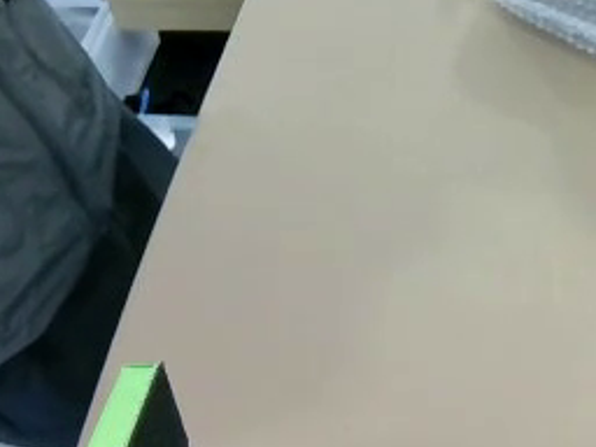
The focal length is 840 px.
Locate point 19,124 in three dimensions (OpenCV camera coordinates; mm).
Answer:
(-210, -70, 612)

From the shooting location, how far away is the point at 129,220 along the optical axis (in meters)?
0.775

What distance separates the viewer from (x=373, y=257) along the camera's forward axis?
0.544m

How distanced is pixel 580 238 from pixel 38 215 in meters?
0.407

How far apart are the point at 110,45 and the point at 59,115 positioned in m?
1.243

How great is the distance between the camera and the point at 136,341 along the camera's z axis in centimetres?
54.4

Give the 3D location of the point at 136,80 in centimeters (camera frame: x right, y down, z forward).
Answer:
(-35.1, -30.1, 178.5)

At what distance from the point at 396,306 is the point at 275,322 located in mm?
77

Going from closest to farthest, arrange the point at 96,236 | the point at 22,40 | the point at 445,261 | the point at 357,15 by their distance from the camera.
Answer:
the point at 445,261 < the point at 22,40 < the point at 357,15 < the point at 96,236

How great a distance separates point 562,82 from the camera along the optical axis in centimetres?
58.7

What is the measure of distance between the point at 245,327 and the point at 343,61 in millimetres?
222

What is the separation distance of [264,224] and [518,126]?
18.8 centimetres

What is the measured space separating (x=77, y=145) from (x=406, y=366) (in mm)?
334

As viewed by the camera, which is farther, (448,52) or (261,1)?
(261,1)

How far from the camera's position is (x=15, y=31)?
605 mm

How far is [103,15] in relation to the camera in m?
1.849

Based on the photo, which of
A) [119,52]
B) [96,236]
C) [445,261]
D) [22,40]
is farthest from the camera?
[119,52]

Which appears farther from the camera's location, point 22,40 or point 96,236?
point 96,236

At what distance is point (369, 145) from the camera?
58.9 cm

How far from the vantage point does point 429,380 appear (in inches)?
19.46

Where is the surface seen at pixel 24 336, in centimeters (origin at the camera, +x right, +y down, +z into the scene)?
(-22.9, 9.7, 68.1)

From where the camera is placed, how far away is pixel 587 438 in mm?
456

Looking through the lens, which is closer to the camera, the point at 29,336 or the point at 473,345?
the point at 473,345
